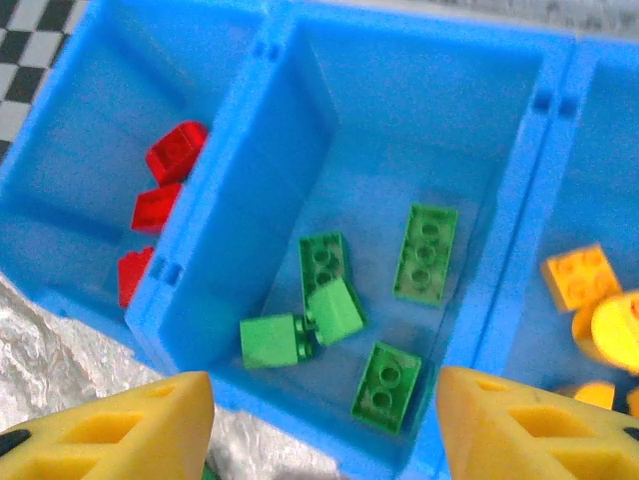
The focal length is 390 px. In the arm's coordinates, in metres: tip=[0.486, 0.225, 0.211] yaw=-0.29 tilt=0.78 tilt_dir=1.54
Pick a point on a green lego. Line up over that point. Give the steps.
Green lego: at (389, 379)
Going straight down, the gripper lands at: (388, 371)
Gap right in the picture: about 0.000 m
Gap up in the picture: about -0.005 m
Picture right, in the arm's axes = (cos(yaw), sin(yaw)) = (cos(-0.29), sin(-0.29)) = (0.958, -0.286)
Picture up, in the arm's axes = (-sin(yaw), cos(yaw)) = (0.286, 0.958)
Move = gap right * picture right + gap up * picture up = 0.000 * (0.958, -0.286) + (-0.005) * (0.286, 0.958) = (-0.001, -0.005) m
Goal = tip + move = (0.486, 0.225) + (-0.001, -0.005) = (0.485, 0.220) m
Distance to move = sqrt((-0.001)^2 + (-0.005)^2) = 0.005 m
Lined up before moving (within 0.02 m)? 0.005 < 0.02, so yes
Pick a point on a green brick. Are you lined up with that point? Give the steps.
Green brick: at (422, 269)
Going straight down, the gripper lands at: (388, 371)
Gap right in the picture: about 0.026 m
Gap up in the picture: about 0.063 m
Picture right, in the arm's axes = (cos(yaw), sin(yaw)) = (cos(-0.29), sin(-0.29)) = (0.958, -0.286)
Picture up, in the arm's axes = (-sin(yaw), cos(yaw)) = (0.286, 0.958)
Move = gap right * picture right + gap up * picture up = 0.026 * (0.958, -0.286) + 0.063 * (0.286, 0.958) = (0.043, 0.053) m
Goal = tip + move = (0.486, 0.225) + (0.043, 0.053) = (0.529, 0.278) m
Distance to move = sqrt(0.043^2 + 0.053^2) = 0.068 m
Lined up (within 0.02 m)? 0.068 >= 0.02, so no
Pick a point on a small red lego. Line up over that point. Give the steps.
Small red lego: at (172, 157)
Going straight down, the gripper lands at: (388, 371)
Gap right in the picture: about -0.173 m
Gap up in the picture: about 0.175 m
Picture right, in the arm's axes = (cos(yaw), sin(yaw)) = (cos(-0.29), sin(-0.29)) = (0.958, -0.286)
Picture up, in the arm's axes = (-sin(yaw), cos(yaw)) = (0.286, 0.958)
Move = gap right * picture right + gap up * picture up = -0.173 * (0.958, -0.286) + 0.175 * (0.286, 0.958) = (-0.116, 0.217) m
Goal = tip + move = (0.486, 0.225) + (-0.116, 0.217) = (0.370, 0.442) m
Distance to move = sqrt((-0.116)^2 + 0.217^2) = 0.246 m
Lined up before moving (within 0.02 m)? 0.246 >= 0.02, so no
